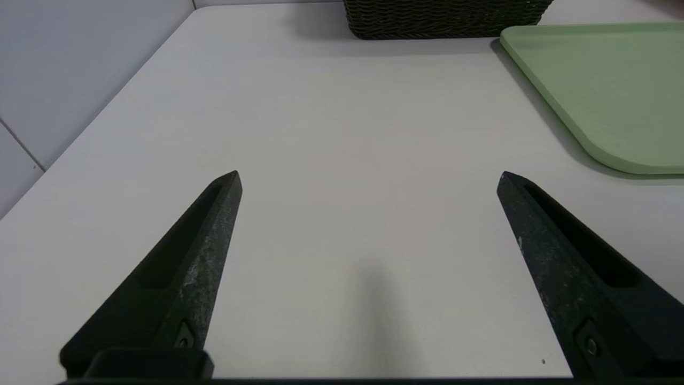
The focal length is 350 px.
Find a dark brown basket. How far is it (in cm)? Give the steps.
Position in the image: (383, 19)
Endpoints: (347, 19), (539, 19)
Size in the image = 539 − 347 = 192 px
Physical size ≈ 23.1 cm
Distance from the camera = focal length × physical size ÷ size in the image = 350 × 23.1 ÷ 192 = 42.1 cm
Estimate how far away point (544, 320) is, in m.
0.18
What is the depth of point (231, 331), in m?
0.18
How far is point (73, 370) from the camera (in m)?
0.06
